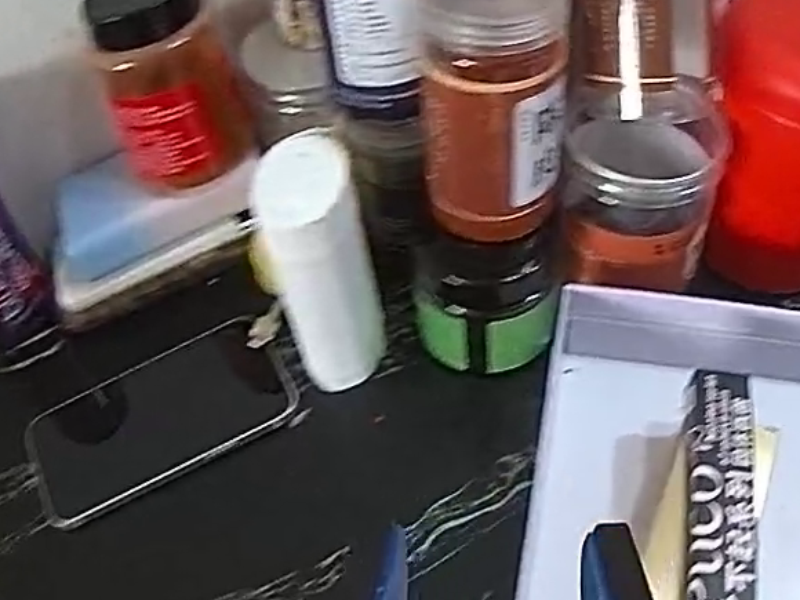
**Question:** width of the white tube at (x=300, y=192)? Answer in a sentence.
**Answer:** The breadth of the white tube at (x=300, y=192) is about 4.2 cm.

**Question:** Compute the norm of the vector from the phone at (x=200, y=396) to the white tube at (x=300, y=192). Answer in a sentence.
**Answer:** As the crow flies, the phone at (x=200, y=396) to the white tube at (x=300, y=192) is 14.6 cm.

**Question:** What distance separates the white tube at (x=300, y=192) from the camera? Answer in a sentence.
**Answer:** The depth of the white tube at (x=300, y=192) is 33.6 cm.

